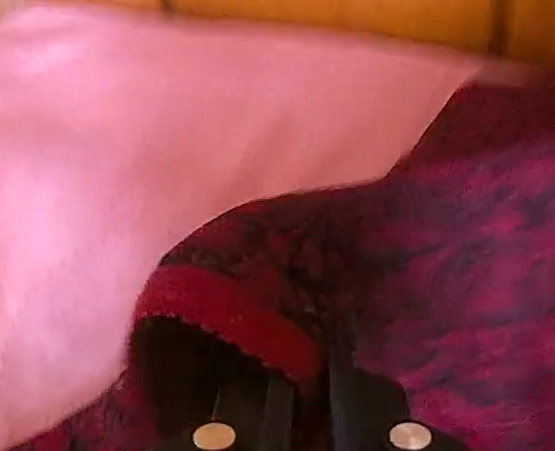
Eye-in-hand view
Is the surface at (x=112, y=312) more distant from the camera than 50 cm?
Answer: no
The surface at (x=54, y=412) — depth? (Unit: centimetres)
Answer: 23 cm
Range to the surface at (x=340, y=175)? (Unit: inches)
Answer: 13 in
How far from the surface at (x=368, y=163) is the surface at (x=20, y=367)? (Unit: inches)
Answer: 10 in
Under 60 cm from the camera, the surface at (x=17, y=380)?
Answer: yes
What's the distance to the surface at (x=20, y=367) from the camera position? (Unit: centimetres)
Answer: 25 cm
